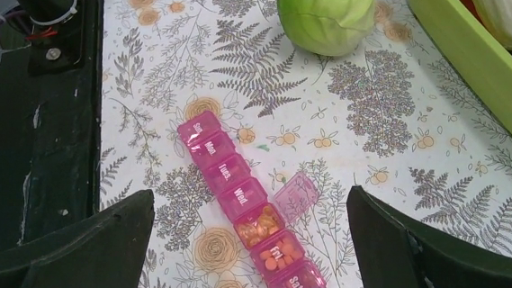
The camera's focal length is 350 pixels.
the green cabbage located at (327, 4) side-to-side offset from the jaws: 66 millimeters to the right
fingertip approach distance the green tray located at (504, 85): 149 millimeters
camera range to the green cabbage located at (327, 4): 318 millimeters
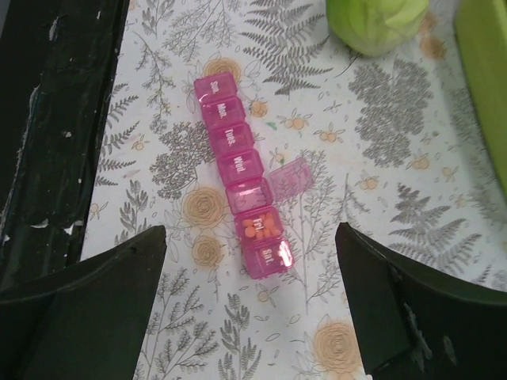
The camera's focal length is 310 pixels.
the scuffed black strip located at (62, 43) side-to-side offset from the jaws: 211 millimeters to the left
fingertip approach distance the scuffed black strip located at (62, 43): 263 millimeters
